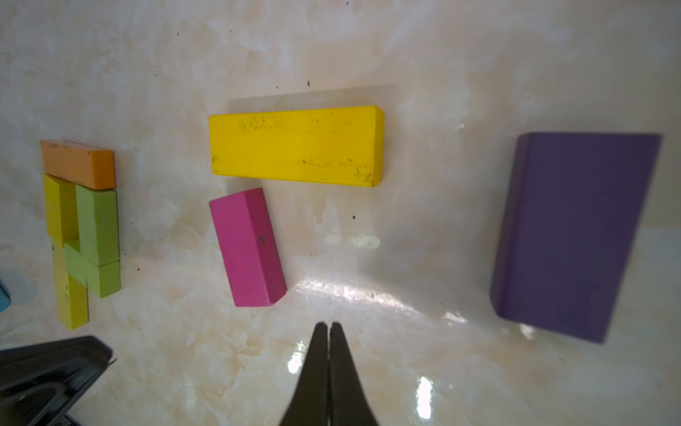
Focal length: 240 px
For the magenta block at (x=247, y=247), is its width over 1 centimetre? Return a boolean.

true

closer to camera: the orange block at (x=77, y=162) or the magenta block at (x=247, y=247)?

Of the orange block at (x=77, y=162) and the magenta block at (x=247, y=247), the shallower in depth is the magenta block.

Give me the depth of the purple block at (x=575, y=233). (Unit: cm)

The purple block at (x=575, y=233) appears at a camera distance of 7.5 centimetres.

